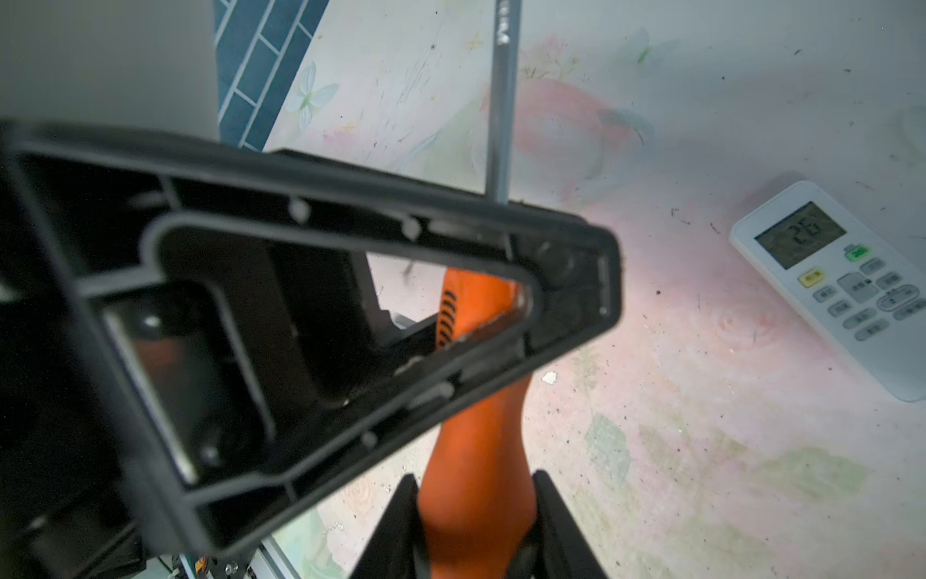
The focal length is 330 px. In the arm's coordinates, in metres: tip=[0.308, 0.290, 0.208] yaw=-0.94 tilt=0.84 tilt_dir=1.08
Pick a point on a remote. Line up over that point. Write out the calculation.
Remote: at (842, 290)
Where the gripper would land: (573, 430)
Gap right in the image: about 0.170 m
Gap up in the image: about 0.083 m
Image right, in the arm's axes = (cos(yaw), sin(yaw)) = (cos(-0.94), sin(-0.94)) = (0.590, -0.808)
Image up, in the arm's axes = (-sin(yaw), cos(yaw)) = (0.808, 0.590)
Move = gap right * image right + gap up * image up = 0.170 * (0.590, -0.808) + 0.083 * (0.808, 0.590) = (0.167, -0.088) m
Goal = tip + move = (0.308, 0.290) + (0.167, -0.088) = (0.475, 0.202) m
Length of the move = sqrt(0.167^2 + (-0.088)^2) = 0.189 m
Already lined up (within 0.02 m)? 0.189 >= 0.02, so no
